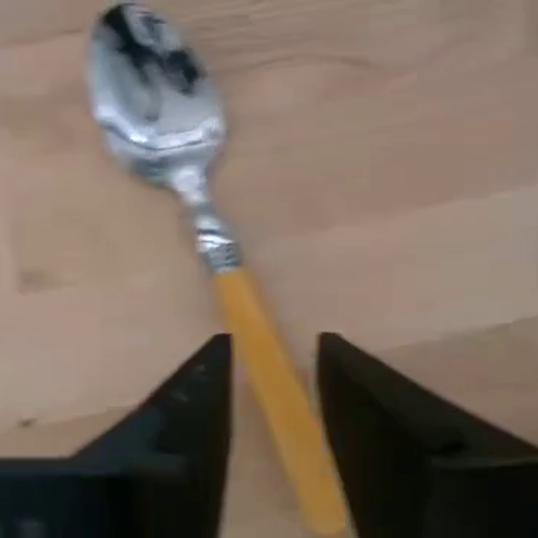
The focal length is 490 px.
forward gap from the gripper tips along the approach axis to the orange-yellow handle at (x=269, y=396) - 39 mm
the spoon at (x=195, y=195) left-right relation to gripper - left
the orange-yellow handle at (x=269, y=396) vert. offset from the gripper's centerline, wrist cam - down: 37 mm
wrist frame vert delta from the tool axis to the spoon at (x=195, y=195) - up: 25 mm
the spoon at (x=195, y=195) forward separation from the fingertips along the approach axis - 67 mm
